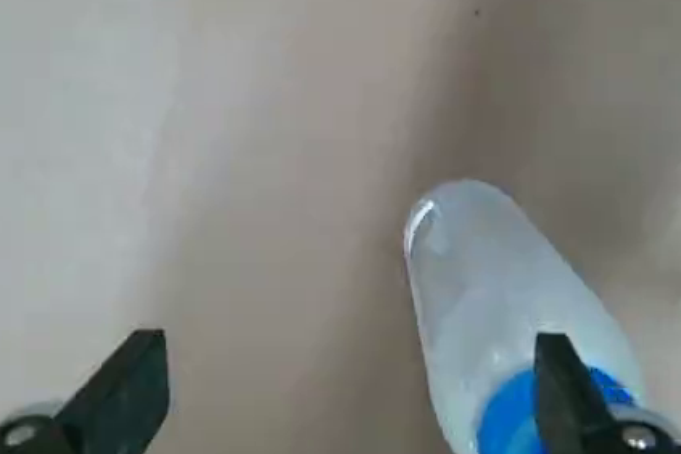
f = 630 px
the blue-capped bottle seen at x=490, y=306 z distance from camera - 9.4 inches
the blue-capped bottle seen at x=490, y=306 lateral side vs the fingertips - Right
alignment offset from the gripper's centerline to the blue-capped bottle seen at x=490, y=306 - Right: 1.8 inches, down: 0.9 inches
